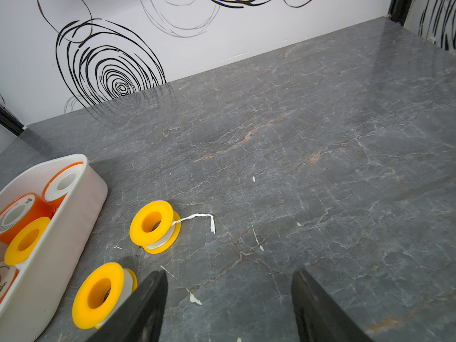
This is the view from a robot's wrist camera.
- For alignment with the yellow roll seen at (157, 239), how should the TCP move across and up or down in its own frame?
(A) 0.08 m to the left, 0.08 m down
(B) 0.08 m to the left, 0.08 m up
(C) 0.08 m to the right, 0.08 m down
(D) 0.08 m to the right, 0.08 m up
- A
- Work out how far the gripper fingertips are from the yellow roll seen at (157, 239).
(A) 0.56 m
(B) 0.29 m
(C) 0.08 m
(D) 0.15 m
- D
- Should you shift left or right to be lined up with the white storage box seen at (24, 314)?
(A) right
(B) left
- B
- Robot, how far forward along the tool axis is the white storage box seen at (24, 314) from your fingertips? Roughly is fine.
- 0.05 m
